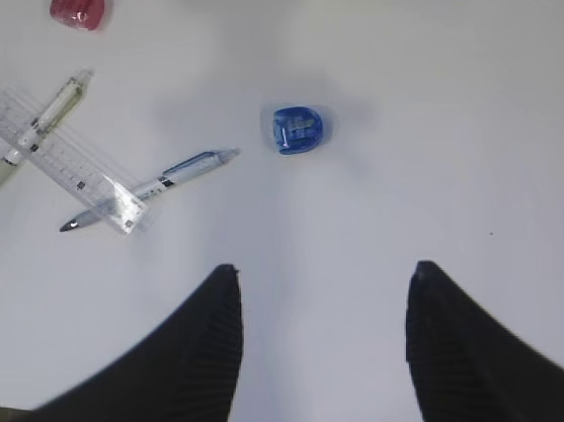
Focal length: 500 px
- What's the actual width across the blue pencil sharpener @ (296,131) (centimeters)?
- ~4.3 centimeters
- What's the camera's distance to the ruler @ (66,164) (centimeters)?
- ~41.3 centimeters
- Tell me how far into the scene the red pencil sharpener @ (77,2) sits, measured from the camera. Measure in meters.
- ~0.417 meters
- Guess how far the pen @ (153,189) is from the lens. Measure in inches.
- ~15.8 inches
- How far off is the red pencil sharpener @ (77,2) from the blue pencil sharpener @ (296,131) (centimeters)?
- ~21.3 centimeters
